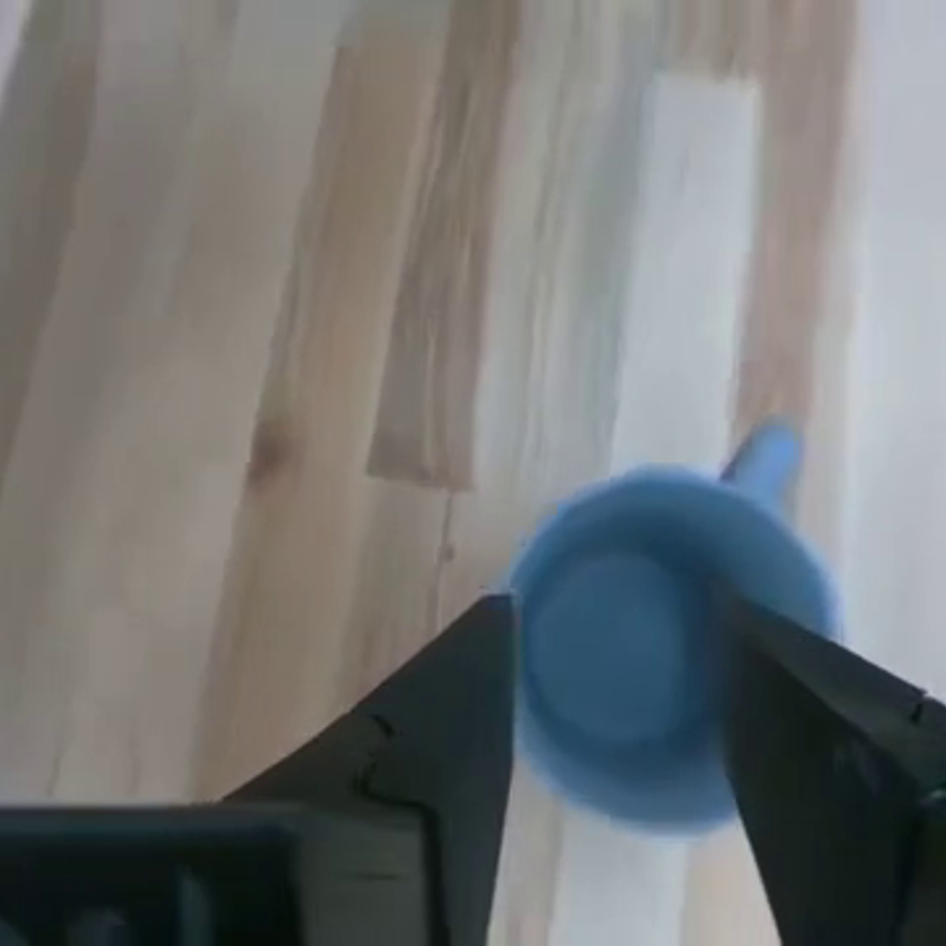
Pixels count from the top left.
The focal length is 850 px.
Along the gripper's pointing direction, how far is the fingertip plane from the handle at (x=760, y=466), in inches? Approximately 4.9 inches.
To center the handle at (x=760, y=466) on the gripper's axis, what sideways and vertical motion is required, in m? Right: 0.053 meters and down: 0.024 meters.
